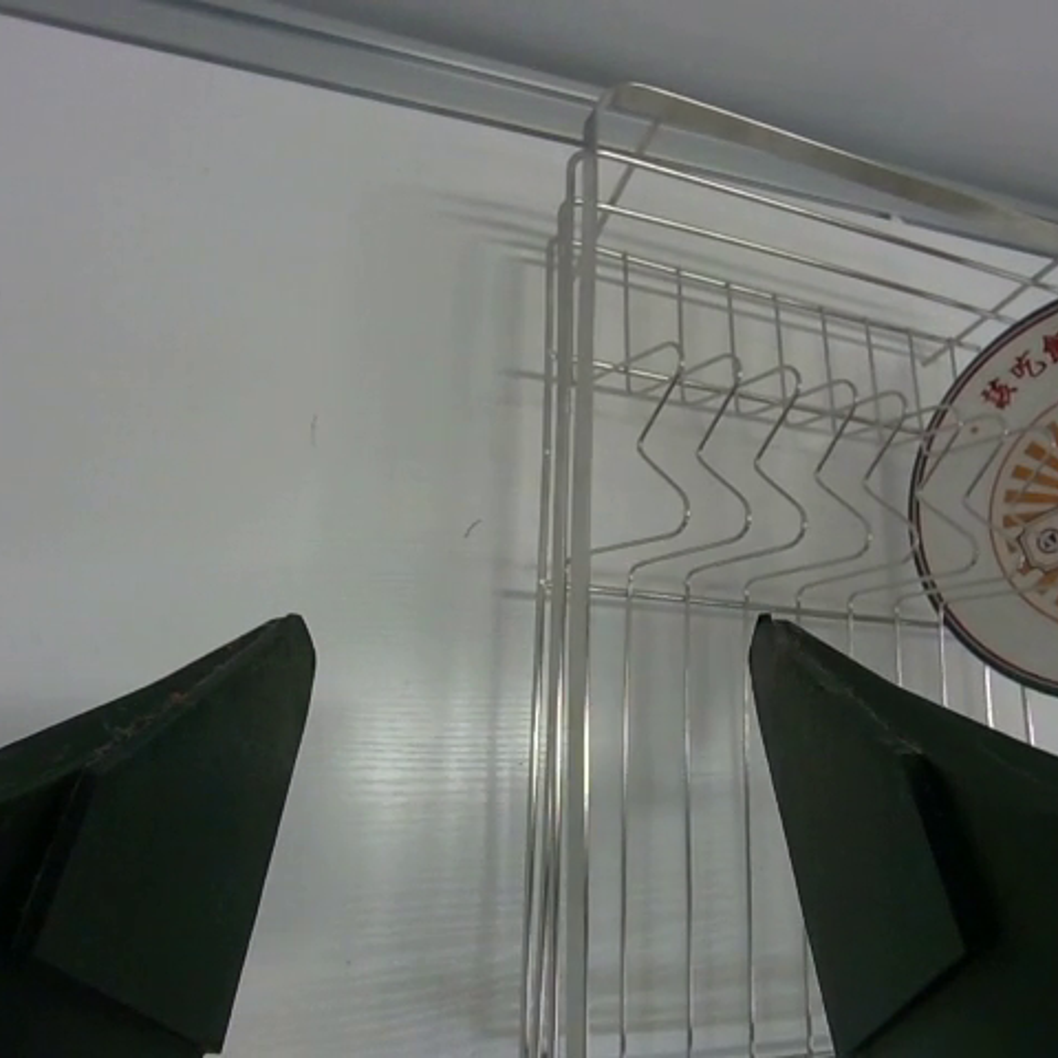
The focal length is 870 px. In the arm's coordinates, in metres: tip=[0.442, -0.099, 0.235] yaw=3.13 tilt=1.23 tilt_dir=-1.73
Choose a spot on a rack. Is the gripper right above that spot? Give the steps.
Rack: pixel (761, 347)
Going straight down, the gripper lands at: (339, 746)
Error right in the image: about 0.213 m
Error up in the image: about 0.223 m
Image right, in the arm's axes = (cos(yaw), sin(yaw)) = (cos(3.13), sin(3.13)) = (-1.000, 0.012)
Image up, in the arm's axes = (-sin(yaw), cos(yaw)) = (-0.012, -1.000)
Move = error right * image right + error up * image up = 0.213 * (-1.000, 0.012) + 0.223 * (-0.012, -1.000) = (-0.216, -0.220) m
Goal = tip + move = (0.442, -0.099) + (-0.216, -0.220) = (0.226, -0.319) m
Distance to move = sqrt((-0.216)^2 + (-0.220)^2) = 0.308 m
Lined up (within 0.02 m)? 0.308 >= 0.02, so no
